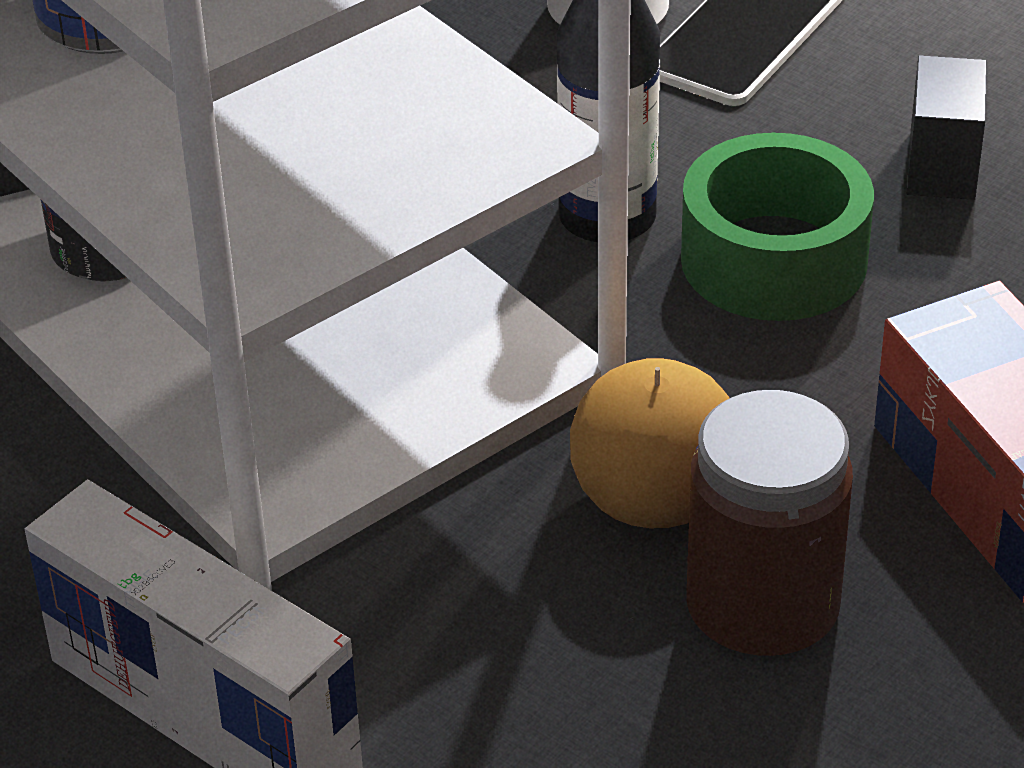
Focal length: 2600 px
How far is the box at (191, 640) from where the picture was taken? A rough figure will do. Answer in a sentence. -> I'd estimate 1.1 m.
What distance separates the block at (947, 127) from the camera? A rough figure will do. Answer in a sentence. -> Its depth is about 1.4 m.
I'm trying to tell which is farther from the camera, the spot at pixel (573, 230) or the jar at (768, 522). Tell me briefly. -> Farther: the spot at pixel (573, 230)
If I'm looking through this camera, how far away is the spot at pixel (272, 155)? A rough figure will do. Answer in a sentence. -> It's 1.2 m away.
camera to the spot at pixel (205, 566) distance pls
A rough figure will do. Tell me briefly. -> Maybe 1.1 m.
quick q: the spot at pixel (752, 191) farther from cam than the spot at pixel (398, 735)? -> Yes.
